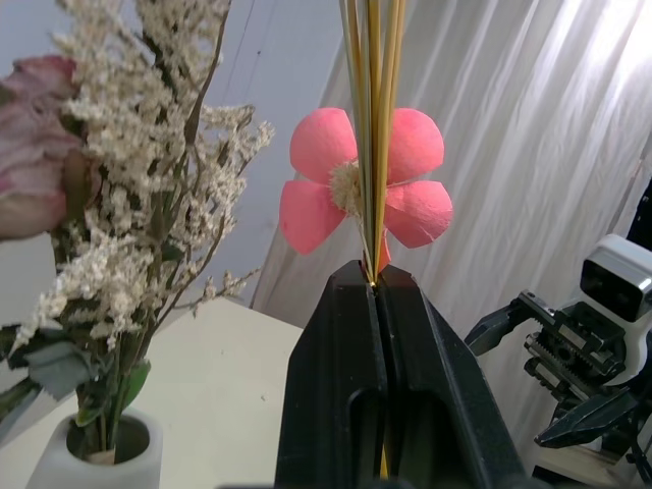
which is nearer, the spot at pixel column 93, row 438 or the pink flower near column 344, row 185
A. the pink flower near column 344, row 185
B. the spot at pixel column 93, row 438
A. the pink flower near column 344, row 185
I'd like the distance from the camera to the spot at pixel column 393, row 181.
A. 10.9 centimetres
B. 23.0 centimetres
A. 10.9 centimetres
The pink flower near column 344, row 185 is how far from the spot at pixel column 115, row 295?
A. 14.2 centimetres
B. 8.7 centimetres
B. 8.7 centimetres
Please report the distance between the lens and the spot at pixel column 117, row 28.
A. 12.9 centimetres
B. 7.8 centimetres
A. 12.9 centimetres
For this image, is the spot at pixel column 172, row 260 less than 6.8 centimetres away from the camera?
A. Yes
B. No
B. No
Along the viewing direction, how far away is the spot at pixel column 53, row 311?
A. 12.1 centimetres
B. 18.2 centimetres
A. 12.1 centimetres
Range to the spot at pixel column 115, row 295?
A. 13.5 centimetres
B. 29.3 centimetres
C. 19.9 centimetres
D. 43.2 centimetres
A. 13.5 centimetres
